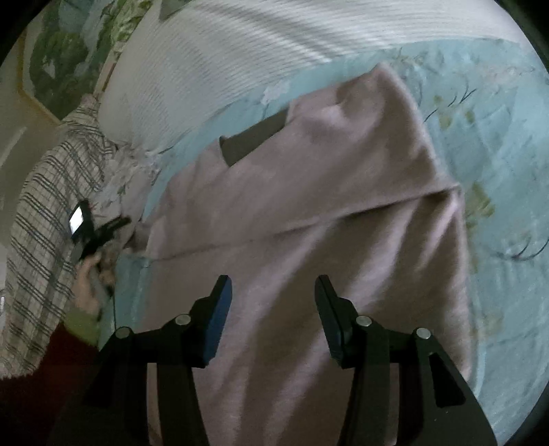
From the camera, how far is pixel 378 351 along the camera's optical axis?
53mm

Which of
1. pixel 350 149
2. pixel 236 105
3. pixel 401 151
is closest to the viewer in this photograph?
pixel 401 151

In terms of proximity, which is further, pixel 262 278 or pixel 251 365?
pixel 262 278

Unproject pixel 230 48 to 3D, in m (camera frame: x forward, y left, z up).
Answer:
(0.292, 0.078, 0.340)

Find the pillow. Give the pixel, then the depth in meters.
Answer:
(223, 69), 0.336 meters

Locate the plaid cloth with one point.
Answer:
(41, 206)

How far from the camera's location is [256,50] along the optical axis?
29.4cm

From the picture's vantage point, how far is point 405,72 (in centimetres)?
17.9

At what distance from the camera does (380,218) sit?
150 millimetres

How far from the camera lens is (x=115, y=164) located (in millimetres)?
607

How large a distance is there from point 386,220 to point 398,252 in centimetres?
2.7

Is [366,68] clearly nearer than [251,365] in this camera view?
No

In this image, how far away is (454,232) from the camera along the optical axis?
10.6cm

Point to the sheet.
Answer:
(498, 137)

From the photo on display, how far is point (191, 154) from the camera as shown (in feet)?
1.463

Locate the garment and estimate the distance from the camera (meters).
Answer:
[326,206], 0.190 meters

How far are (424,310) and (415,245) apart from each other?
0.045 meters

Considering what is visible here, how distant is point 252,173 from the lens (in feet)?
0.956

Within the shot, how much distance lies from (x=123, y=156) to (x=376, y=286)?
2.809 feet

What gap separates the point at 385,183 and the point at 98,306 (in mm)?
504

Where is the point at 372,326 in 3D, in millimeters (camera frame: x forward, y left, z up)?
(65, -37, -36)
